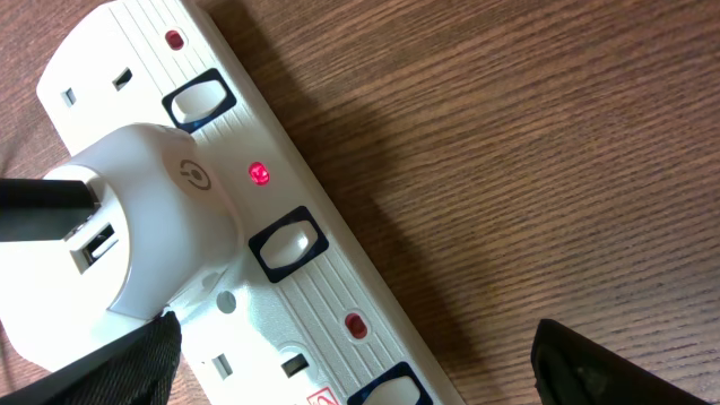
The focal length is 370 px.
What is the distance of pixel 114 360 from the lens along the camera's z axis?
0.230 ft

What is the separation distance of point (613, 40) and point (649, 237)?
56mm

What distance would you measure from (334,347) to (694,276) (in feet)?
0.334

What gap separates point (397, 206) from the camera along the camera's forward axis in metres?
0.122

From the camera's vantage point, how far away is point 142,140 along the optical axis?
0.087 metres

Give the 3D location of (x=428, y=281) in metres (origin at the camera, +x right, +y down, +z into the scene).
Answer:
(0.023, 0.026, 0.120)

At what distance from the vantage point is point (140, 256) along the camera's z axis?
0.263ft

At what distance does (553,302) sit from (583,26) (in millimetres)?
81

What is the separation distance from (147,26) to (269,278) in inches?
3.52

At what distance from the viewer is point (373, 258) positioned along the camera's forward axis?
125 mm

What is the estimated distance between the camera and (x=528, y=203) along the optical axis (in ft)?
0.364

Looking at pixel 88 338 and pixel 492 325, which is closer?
pixel 88 338

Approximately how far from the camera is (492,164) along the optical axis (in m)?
0.113

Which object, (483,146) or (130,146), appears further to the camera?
(483,146)

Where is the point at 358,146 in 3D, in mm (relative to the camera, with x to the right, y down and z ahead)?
(0, -19, 124)

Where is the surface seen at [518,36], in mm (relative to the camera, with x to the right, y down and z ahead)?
(47, -49, 109)

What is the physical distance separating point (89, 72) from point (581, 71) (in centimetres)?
15.6

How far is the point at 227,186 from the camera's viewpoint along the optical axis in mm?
111

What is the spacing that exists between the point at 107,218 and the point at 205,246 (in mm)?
21

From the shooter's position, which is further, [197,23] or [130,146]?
[197,23]

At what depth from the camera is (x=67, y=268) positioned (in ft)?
0.272
